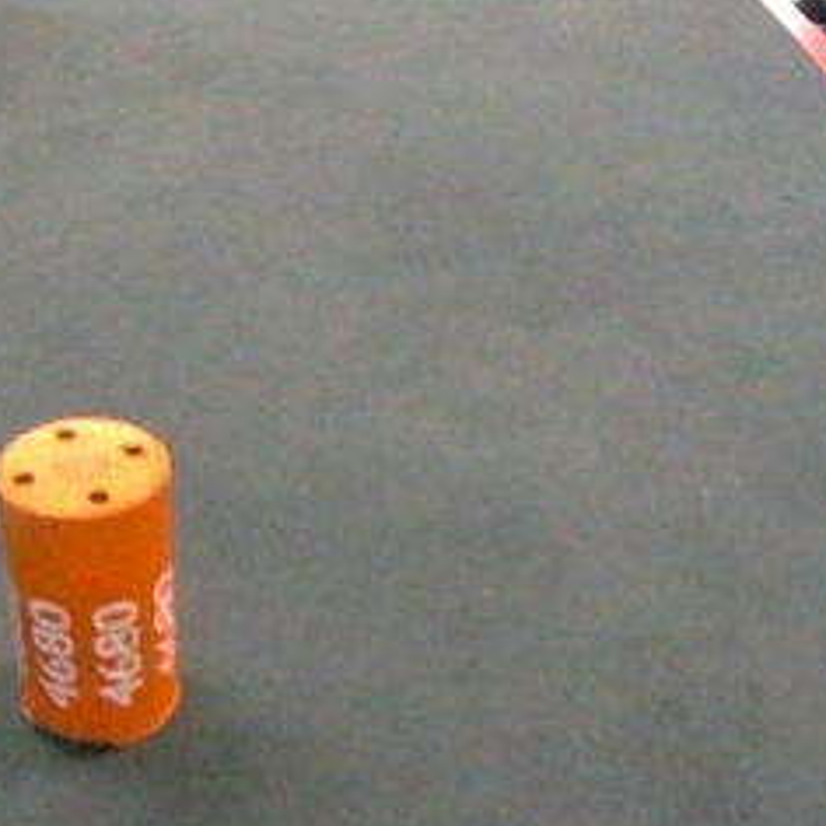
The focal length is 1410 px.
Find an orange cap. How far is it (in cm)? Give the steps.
Pixel: (85, 484)
Opposite edges: (79, 417), (94, 739)
Size in pixels = √((94 - 79)² + (739 - 417)²) = 322 px
Physical size ≈ 8.7 cm
Depth = focal length × physical size / size in pixels = 1410 × 8.7 / 322 = 38.1 cm
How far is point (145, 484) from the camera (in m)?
0.355
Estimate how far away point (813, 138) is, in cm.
87.6
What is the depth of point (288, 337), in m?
0.612
